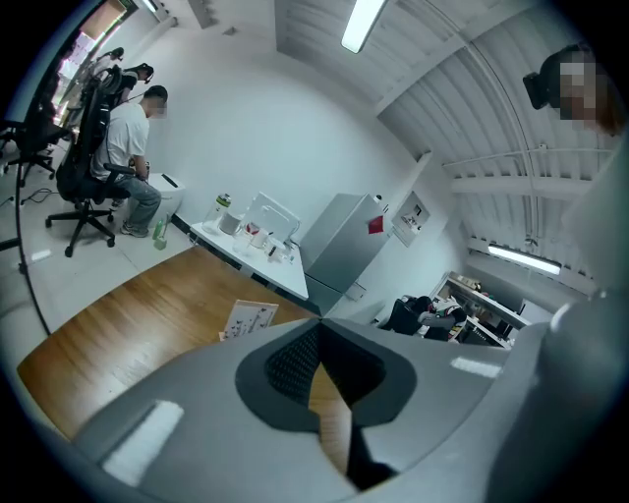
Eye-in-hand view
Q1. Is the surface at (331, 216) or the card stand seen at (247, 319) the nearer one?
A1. the card stand seen at (247, 319)

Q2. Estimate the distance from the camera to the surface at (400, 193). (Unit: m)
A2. 1.73 meters

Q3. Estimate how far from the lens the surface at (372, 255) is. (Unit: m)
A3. 1.37 meters

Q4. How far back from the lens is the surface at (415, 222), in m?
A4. 1.76 meters

